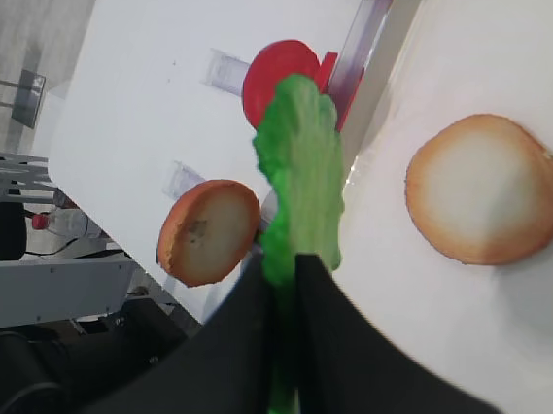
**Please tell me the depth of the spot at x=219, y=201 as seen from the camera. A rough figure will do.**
Approximately 15 inches.

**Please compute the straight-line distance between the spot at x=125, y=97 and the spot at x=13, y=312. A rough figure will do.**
22 inches

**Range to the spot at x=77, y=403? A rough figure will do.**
Estimated at 17 inches.

